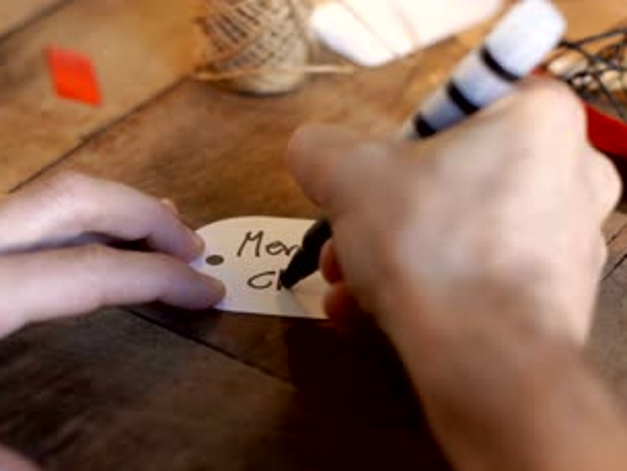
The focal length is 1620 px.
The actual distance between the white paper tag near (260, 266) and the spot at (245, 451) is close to 84 mm.
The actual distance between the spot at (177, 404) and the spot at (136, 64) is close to 197 mm.
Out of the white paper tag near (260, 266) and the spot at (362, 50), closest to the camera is the white paper tag near (260, 266).
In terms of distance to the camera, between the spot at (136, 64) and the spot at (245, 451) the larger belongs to the spot at (136, 64).
